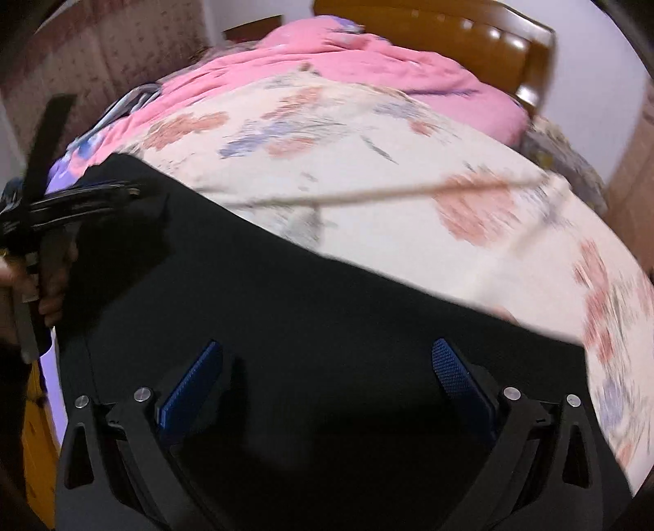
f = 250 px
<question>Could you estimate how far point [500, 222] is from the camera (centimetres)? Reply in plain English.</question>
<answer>In camera coordinates, point [500, 222] has a depth of 18.0 cm.</answer>
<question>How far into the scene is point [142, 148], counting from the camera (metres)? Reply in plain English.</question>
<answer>The distance between the lens and point [142, 148] is 0.310 m.</answer>
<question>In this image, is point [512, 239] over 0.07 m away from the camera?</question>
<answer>Yes.</answer>
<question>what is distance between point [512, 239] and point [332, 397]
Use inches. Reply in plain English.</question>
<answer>From point [512, 239] to point [332, 397] it is 7.4 in.</answer>
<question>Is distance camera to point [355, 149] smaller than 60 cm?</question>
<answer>Yes.</answer>
